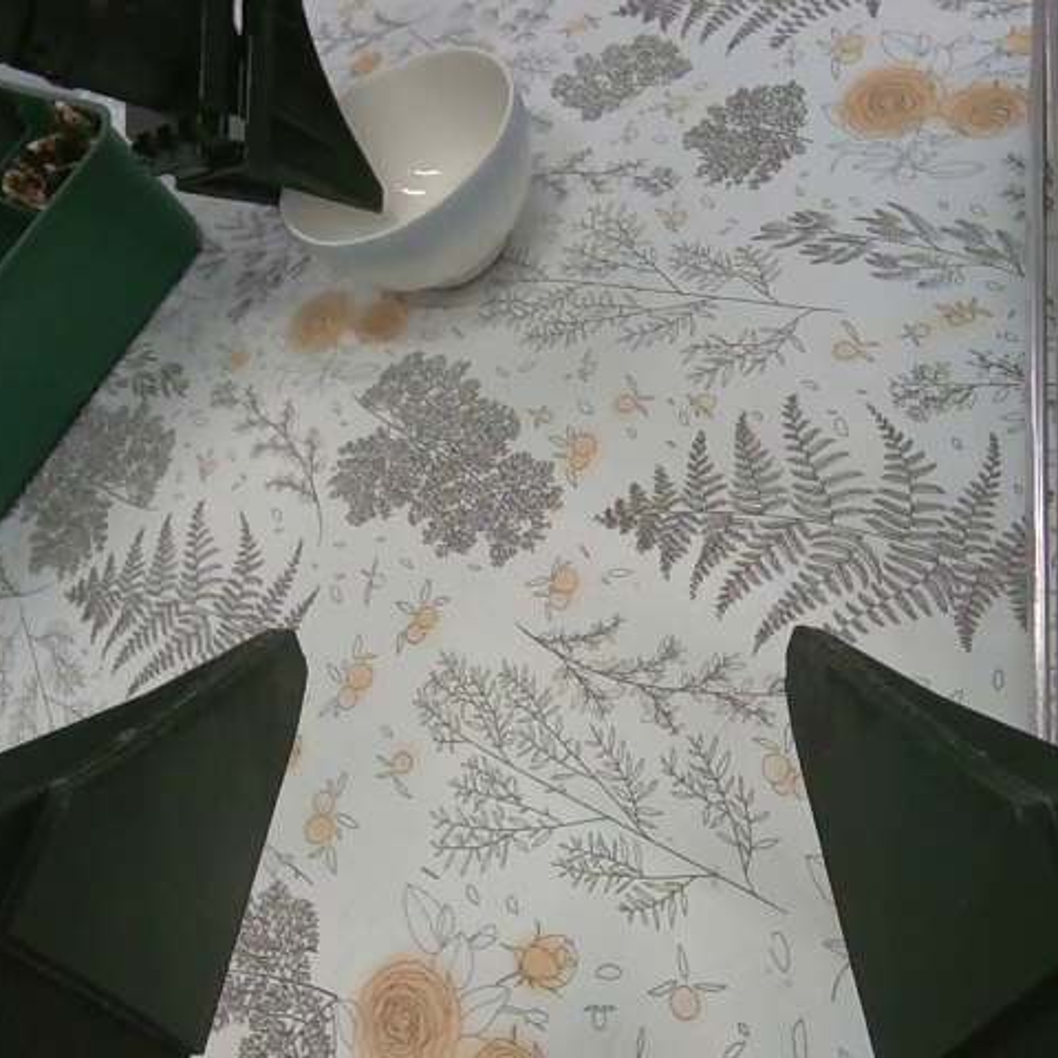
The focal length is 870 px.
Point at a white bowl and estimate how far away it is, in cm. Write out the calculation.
Pixel: (439, 122)
Edges: (355, 283), (491, 59)
Size in pixels = √((491 − 355)² + (283 − 59)²) = 262 px
Real size ≈ 11.6 cm
Distance = focal length × real size / size in pixels = 870 × 11.6 / 262 = 38.5 cm
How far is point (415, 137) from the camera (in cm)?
41.8
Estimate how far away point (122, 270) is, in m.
0.477
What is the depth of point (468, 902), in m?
0.301
